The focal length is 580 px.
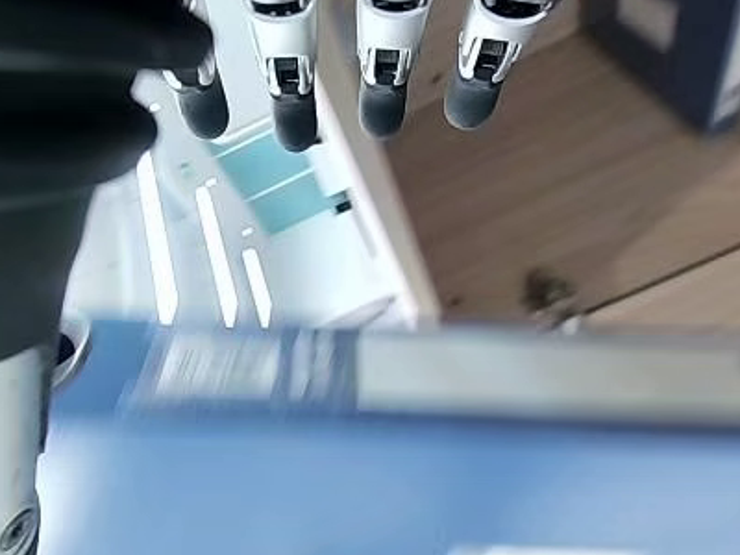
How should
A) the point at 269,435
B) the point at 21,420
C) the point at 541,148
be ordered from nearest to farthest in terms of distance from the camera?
the point at 21,420 → the point at 269,435 → the point at 541,148

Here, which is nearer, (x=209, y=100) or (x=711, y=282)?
(x=209, y=100)

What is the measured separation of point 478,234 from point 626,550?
1.440 feet

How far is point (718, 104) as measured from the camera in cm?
62.0

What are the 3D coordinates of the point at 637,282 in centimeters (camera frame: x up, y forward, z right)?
(-0.3, 58.4, 23.9)

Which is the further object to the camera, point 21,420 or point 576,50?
point 576,50

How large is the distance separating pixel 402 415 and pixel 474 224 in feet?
1.64

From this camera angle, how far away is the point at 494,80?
0.544 ft

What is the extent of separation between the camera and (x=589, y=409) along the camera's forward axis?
0.525 ft

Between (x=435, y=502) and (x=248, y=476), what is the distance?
0.06m

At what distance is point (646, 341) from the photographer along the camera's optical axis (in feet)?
0.57

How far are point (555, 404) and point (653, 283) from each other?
473 millimetres

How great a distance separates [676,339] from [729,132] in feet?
1.82

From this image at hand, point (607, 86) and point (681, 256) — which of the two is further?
point (607, 86)

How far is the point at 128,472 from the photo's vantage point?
163 millimetres

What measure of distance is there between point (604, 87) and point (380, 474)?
2.072 ft

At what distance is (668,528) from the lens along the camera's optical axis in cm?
20.5

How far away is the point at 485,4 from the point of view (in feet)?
0.44

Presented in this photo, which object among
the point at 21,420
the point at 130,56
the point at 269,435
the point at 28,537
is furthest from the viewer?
the point at 269,435

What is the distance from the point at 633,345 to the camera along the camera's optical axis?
172 mm

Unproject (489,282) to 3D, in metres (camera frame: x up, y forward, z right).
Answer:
(-0.004, 0.607, 0.115)

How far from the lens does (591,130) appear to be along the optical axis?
2.183 ft

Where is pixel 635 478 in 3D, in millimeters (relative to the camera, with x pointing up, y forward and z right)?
(-54, 175, 71)
